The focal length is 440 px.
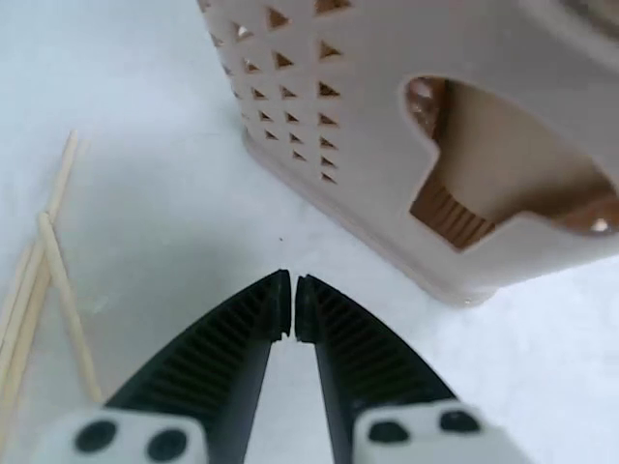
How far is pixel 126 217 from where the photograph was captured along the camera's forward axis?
0.218m

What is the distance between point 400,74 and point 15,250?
20.8cm

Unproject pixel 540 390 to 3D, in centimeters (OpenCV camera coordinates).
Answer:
(9.9, 6.9, 18.4)

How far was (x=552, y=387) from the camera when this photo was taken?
18.4cm

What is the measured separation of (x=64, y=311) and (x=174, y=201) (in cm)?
7.1

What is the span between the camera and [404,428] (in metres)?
0.077

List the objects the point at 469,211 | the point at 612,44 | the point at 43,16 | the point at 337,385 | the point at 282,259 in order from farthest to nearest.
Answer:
the point at 43,16, the point at 282,259, the point at 469,211, the point at 337,385, the point at 612,44

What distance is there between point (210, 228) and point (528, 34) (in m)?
0.172

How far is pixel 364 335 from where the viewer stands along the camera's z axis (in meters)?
0.106

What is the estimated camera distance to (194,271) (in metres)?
0.208

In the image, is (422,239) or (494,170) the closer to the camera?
(494,170)

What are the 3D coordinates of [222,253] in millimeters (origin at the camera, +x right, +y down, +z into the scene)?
(-39, 14, 209)

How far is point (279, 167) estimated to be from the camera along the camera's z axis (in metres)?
0.215

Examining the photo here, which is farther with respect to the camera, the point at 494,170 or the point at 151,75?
the point at 151,75

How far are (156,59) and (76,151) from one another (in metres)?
0.067

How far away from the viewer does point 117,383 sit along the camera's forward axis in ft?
0.640

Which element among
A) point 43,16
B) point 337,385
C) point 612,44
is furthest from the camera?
point 43,16

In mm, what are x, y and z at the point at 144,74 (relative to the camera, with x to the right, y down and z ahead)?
(-88, -83, 243)

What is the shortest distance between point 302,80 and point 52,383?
17.2 centimetres

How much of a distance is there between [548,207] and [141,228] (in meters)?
0.177

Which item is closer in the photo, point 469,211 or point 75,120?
point 469,211

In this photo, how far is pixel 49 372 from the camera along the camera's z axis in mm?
197

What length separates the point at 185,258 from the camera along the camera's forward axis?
21.0cm
